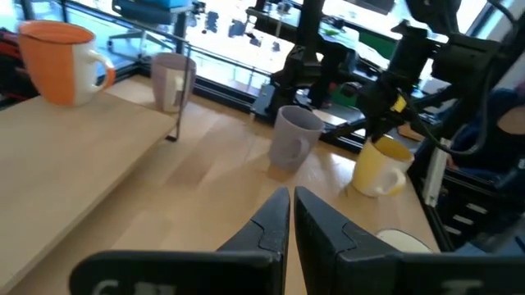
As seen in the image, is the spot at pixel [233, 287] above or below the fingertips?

below

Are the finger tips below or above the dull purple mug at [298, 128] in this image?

below

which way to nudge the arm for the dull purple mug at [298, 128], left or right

right

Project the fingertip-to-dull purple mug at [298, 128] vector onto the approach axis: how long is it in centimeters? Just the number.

33.9

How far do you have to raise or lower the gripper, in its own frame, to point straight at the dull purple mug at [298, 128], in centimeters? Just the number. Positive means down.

6.3

